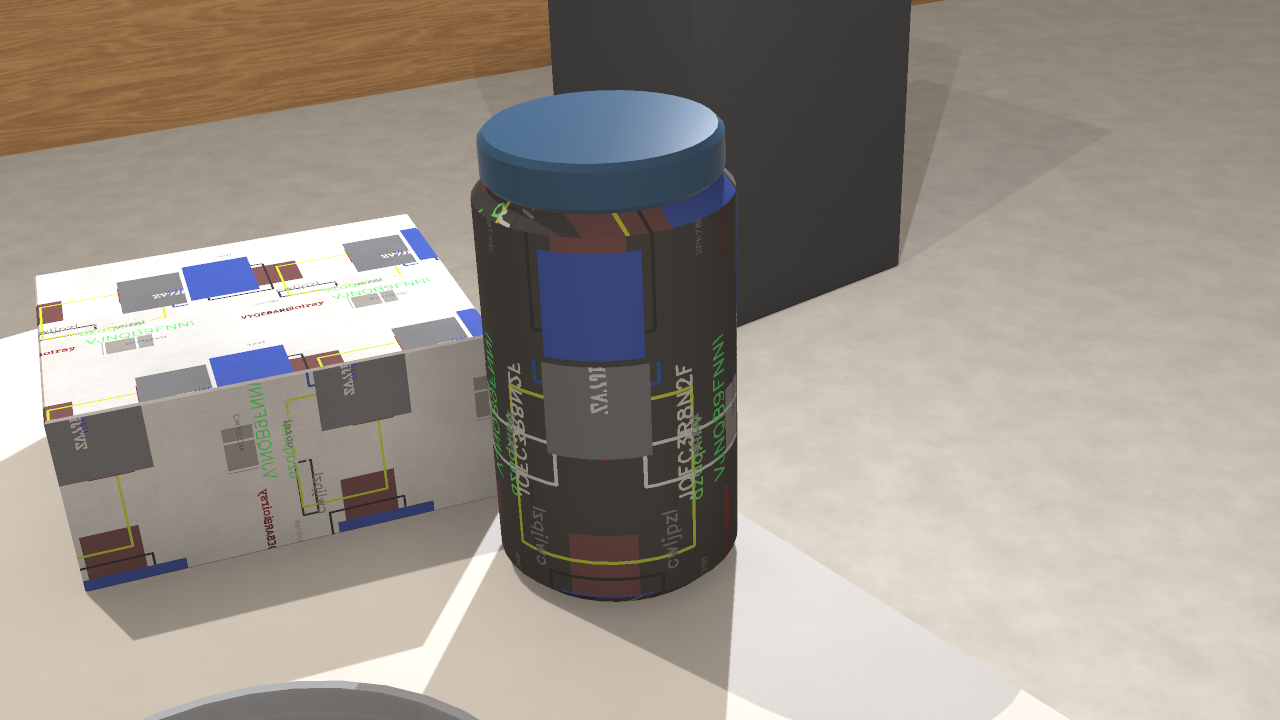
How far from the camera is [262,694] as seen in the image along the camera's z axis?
1.267 ft

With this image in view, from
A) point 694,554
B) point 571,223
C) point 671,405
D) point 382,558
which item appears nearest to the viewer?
point 571,223

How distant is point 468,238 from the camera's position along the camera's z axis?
2.513 m

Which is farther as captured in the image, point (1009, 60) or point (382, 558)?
point (1009, 60)

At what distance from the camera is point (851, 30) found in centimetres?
209.5

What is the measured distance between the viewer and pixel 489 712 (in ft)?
1.409

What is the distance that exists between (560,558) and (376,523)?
0.087 meters

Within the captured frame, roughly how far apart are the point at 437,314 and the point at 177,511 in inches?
4.36

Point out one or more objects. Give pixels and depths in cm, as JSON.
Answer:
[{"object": "jar", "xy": [610, 339], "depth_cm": 42.6}]

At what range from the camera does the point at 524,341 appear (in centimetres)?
43.5

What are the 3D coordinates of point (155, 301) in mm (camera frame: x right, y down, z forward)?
(-178, -22, 540)

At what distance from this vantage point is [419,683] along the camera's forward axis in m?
0.442

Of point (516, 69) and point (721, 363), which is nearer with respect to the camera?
point (721, 363)

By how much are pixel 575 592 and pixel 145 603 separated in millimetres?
143

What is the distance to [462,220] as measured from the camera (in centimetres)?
258.9

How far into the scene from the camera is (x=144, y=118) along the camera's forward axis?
309.4 cm

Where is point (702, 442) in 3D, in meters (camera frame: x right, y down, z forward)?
(0.019, 0.026, 0.455)

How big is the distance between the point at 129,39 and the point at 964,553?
7.094 ft
